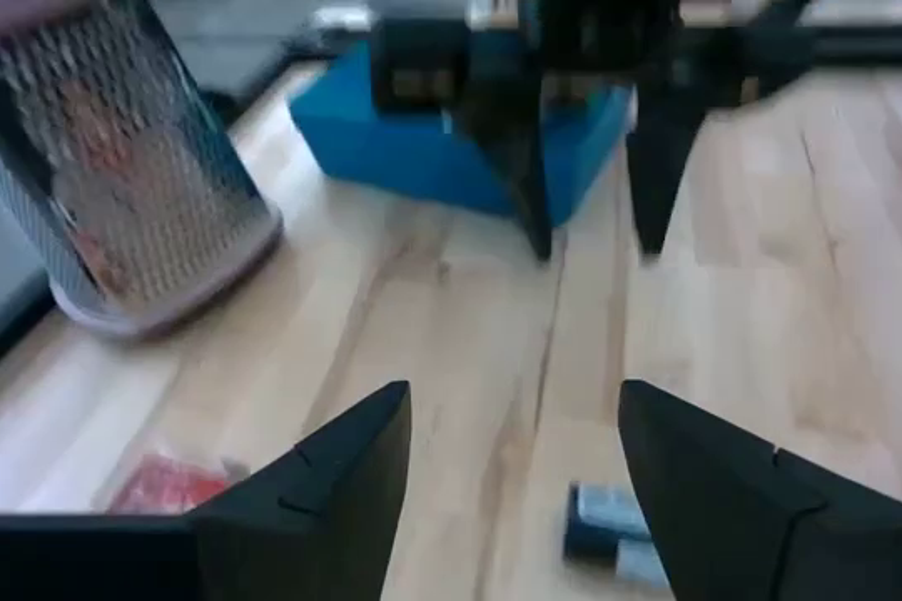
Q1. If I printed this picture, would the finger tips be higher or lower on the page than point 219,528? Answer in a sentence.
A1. The finger tips are higher in the picture.

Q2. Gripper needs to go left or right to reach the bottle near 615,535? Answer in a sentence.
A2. Measured against the claw, the bottle near 615,535 lies right.

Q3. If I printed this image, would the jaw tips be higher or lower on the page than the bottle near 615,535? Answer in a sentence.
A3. The jaw tips are higher in the image.

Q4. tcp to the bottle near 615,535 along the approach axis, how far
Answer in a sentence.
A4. Projected onto the approach axis, the distance from the fingertips to the bottle near 615,535 comes to 3.1 in.

